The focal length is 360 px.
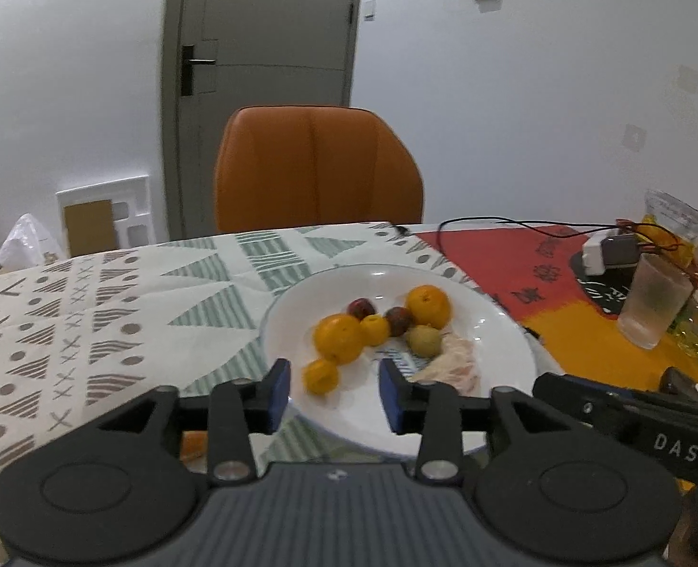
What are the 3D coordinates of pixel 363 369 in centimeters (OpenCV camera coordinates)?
(1.1, 6.6, 26.7)

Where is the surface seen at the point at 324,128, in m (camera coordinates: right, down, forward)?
(-0.051, -0.342, 0.727)

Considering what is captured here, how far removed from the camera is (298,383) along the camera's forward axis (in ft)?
0.738

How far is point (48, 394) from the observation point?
18.6 centimetres

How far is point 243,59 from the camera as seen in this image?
127.1 centimetres

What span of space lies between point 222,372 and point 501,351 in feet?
0.719

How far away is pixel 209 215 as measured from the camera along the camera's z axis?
156.3 cm

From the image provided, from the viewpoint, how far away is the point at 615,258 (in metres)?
0.453

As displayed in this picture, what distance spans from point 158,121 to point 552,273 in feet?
5.005

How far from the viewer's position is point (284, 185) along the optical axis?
68.6 centimetres

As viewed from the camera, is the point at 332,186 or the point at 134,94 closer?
the point at 332,186

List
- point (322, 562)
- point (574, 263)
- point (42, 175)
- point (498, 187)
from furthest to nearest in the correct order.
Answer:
point (42, 175)
point (498, 187)
point (574, 263)
point (322, 562)

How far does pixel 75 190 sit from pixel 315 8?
135.9cm

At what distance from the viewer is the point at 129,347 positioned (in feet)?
0.817

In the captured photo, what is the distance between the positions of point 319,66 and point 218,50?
47.6cm

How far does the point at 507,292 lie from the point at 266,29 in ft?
4.935

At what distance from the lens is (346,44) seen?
1.417 meters

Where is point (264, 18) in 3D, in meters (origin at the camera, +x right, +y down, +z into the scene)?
(-0.358, -1.166, 1.206)

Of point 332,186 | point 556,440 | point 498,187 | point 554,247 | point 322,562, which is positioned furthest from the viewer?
point 498,187

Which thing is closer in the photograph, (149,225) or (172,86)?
(172,86)

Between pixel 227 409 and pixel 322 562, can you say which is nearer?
pixel 322 562

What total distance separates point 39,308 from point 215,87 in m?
1.365

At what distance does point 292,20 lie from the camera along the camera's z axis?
1.256 metres
